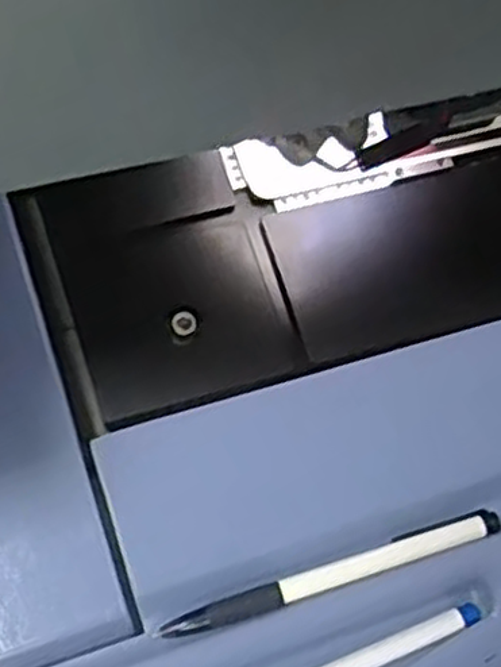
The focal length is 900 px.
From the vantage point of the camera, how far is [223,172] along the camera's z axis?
376 mm

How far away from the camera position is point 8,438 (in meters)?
0.333

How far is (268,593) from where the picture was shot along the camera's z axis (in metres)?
0.322

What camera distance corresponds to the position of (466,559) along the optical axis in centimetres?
33.5

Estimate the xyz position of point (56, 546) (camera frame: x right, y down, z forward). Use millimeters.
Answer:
(-69, 77, 325)

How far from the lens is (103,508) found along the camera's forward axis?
324mm

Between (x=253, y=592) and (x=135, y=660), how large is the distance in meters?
0.048

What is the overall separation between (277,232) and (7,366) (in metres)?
0.449

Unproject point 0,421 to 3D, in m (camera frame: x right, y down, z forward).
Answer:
(-0.090, 0.033, 0.336)

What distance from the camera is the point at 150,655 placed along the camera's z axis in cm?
31.9

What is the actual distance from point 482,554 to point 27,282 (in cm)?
20.2

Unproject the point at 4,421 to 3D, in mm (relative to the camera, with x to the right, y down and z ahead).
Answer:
(-89, 33, 336)

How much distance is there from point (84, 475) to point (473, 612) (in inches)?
6.15

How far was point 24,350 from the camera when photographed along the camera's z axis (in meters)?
0.345

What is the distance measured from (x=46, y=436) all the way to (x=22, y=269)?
0.066 metres

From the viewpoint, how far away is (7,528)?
1.072ft

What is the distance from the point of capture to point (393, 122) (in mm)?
293
